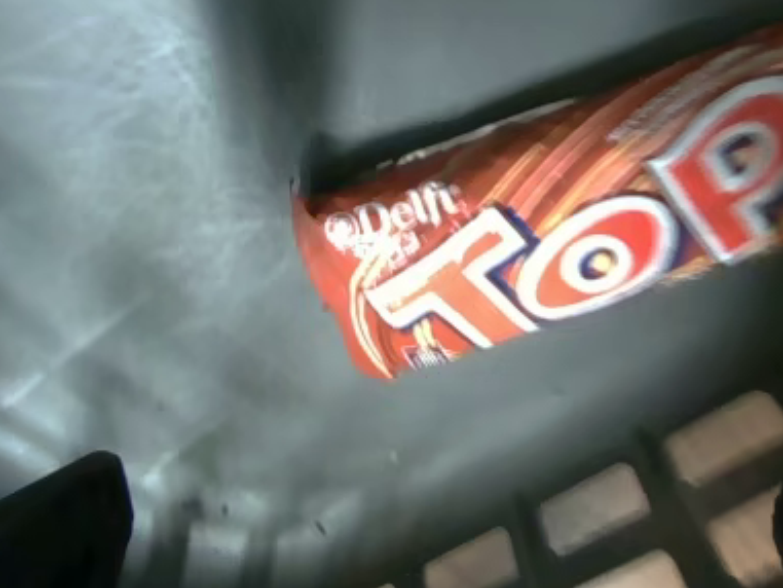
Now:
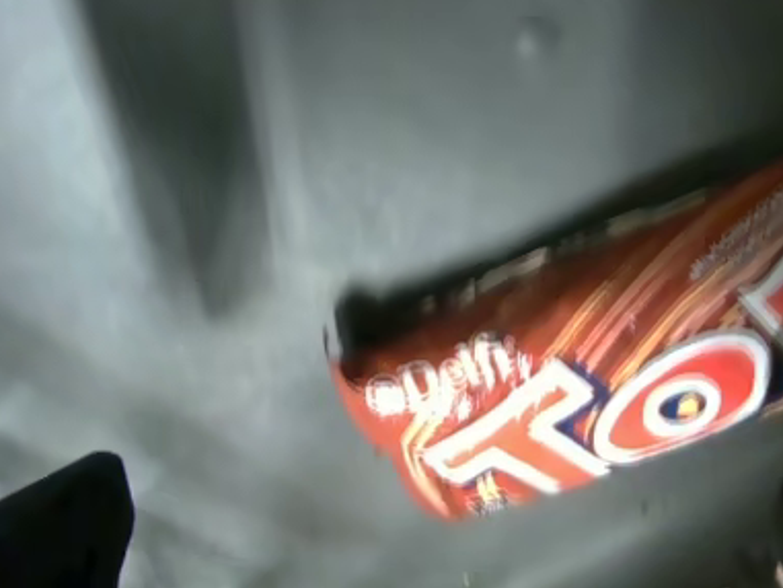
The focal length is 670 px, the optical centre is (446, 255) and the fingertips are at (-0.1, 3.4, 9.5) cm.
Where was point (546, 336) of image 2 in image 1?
[486, 185]
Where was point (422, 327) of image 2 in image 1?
[378, 176]
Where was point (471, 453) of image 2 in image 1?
[411, 296]
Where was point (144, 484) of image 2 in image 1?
[102, 330]
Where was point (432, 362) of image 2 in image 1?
[385, 204]
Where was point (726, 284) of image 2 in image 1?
[639, 151]
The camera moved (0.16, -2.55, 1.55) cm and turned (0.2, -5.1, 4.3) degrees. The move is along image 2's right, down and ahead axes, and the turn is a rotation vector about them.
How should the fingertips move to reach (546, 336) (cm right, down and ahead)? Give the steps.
Same point in image 1: (486, 185)
Lens distortion: small
With the camera's turn undone = (486, 185) rotated by (-0.2, 5.1, -4.3) degrees = (541, 182)
Disparity in y = 182 - 336 = -154 px
Pixels from centre = 182 - 255 = -73 px
Depth = (focal length * move down - pixels from centre * move ahead) / disparity = (670 * (-2.55) - (-73) * 1.55) / (-154) = (-1708.5 - (-113.15)) / (-154) = -1595.35 / (-154) = 10.4 cm
Right of the camera = (x - centre x) * depth / focal length = (546 - 446) * 10.4 / 670 = 1.6 cm
Down from the camera = (y - centre y) * depth / focal length = (336 - 255) * 10.4 / 670 = 1.3 cm
From the fingertips = (right, down, depth) - fingertips = (1.6, 1.3, 10.4) - (-0.1, 3.4, 9.5) = (1.7, -2.1, 0.9) cm
Between the fingers? no
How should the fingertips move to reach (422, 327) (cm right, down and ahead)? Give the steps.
Same point in image 1: (378, 176)
Lens distortion: small
With the camera's turn undone = (378, 176) rotated by (-0.2, 5.1, -4.3) degrees = (432, 182)
Disparity in y = 182 - 327 = -145 px
Pixels from centre = 182 - 255 = -73 px
Depth = (focal length * move down - pixels from centre * move ahead) / disparity = (670 * (-2.55) - (-73) * 1.55) / (-145) = (-1708.5 - (-113.15)) / (-145) = -1595.35 / (-145) = 11.0 cm
Right of the camera = (x - centre x) * depth / focal length = (422 - 446) * 11.0 / 670 = -0.4 cm
Down from the camera = (y - centre y) * depth / focal length = (327 - 255) * 11.0 / 670 = 1.2 cm
From the fingertips = (right, down, depth) - fingertips = (-0.4, 1.2, 11.0) - (-0.1, 3.4, 9.5) = (-0.3, -2.2, 1.5) cm
Between the fingers? no
